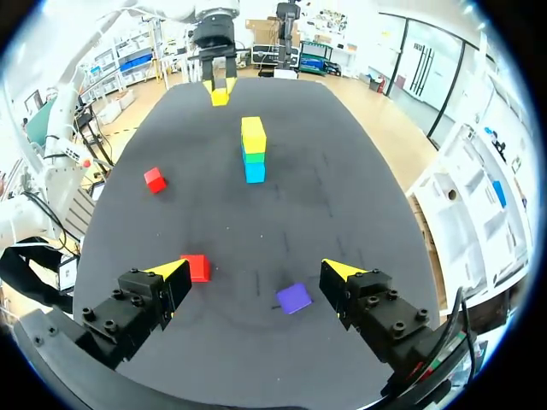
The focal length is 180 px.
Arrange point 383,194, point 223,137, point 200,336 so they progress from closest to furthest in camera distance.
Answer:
1. point 200,336
2. point 383,194
3. point 223,137

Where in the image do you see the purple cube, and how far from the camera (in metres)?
(295, 299), 0.180 metres

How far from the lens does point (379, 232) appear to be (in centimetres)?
26.3

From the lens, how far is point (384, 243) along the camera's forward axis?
252mm

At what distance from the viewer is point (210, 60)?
28.8cm

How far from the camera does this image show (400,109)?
2671 millimetres

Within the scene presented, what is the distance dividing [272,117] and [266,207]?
283 millimetres

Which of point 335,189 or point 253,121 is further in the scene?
point 335,189

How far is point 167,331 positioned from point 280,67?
112.98 inches

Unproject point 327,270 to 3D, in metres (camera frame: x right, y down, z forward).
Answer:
(0.038, 0.042, 0.095)

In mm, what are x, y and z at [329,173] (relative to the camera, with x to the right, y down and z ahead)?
(131, -50, 336)

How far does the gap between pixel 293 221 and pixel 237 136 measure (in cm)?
23.8

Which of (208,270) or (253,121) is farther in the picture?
(253,121)

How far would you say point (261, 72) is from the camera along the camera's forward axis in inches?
102.25

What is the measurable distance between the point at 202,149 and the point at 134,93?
399.3 cm

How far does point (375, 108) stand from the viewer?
7.864 ft

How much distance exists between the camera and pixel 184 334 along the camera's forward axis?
0.168 metres

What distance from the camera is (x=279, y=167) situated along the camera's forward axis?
33.7cm
